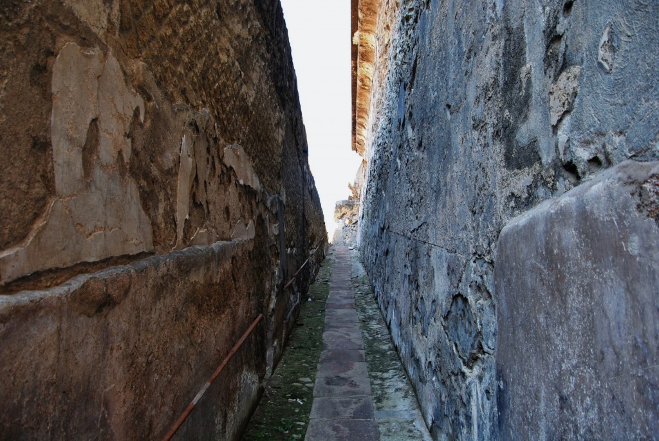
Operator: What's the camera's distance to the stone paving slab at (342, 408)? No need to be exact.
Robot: about 15 feet
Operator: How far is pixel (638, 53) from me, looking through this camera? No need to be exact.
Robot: about 7 feet
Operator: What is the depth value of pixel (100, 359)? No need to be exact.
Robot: about 8 feet
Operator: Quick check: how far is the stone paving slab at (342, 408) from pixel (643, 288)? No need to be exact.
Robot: about 9 feet
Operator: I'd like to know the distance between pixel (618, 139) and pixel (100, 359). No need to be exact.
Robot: about 8 feet
